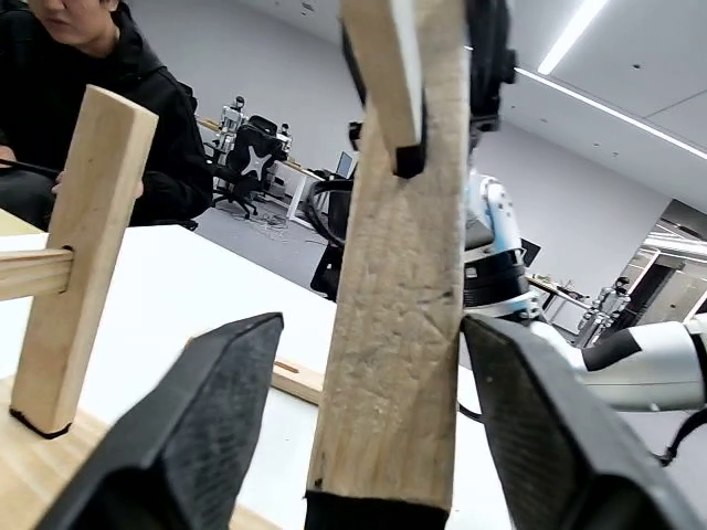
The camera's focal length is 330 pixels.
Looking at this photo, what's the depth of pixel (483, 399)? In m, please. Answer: 0.087
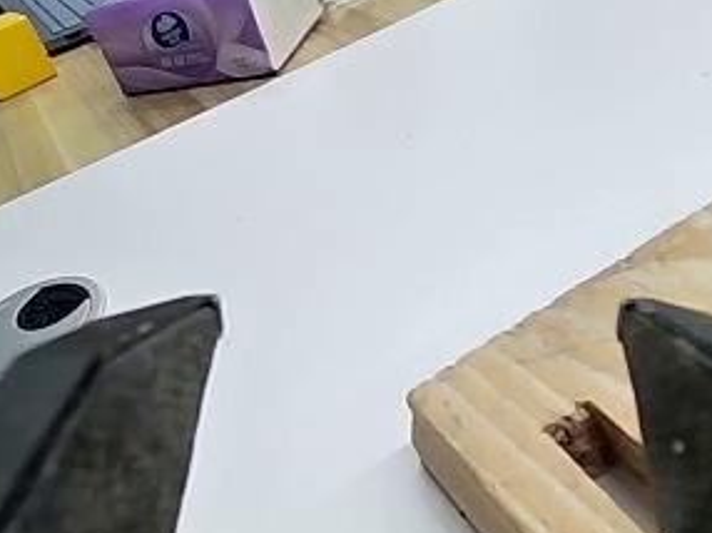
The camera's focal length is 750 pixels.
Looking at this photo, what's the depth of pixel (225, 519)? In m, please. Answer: 0.205
